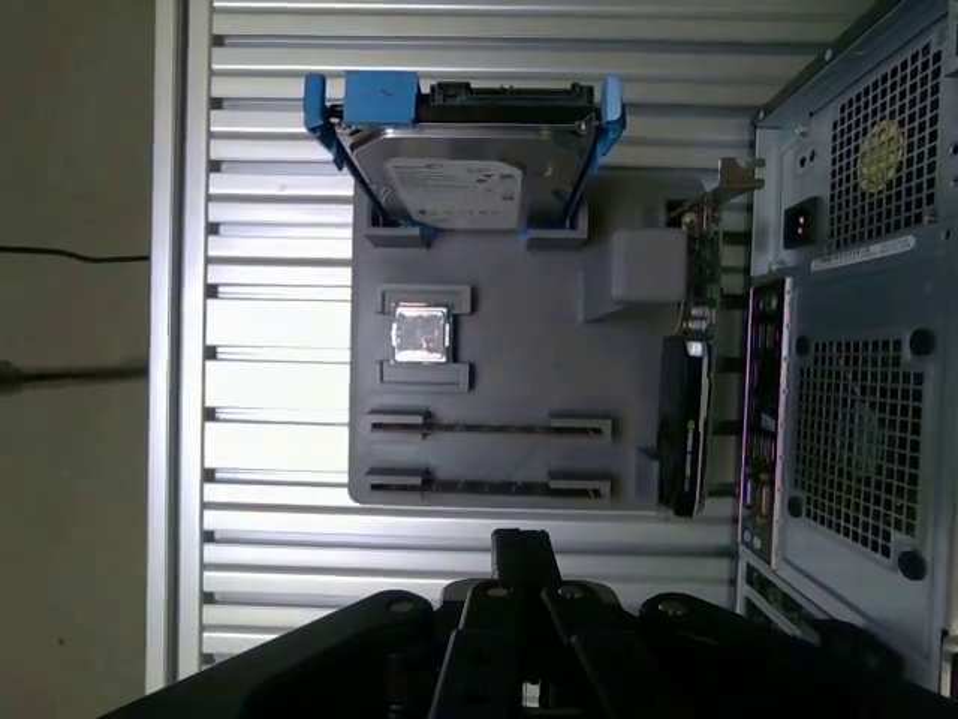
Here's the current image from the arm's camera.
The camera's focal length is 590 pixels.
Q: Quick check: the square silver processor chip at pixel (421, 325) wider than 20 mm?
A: yes
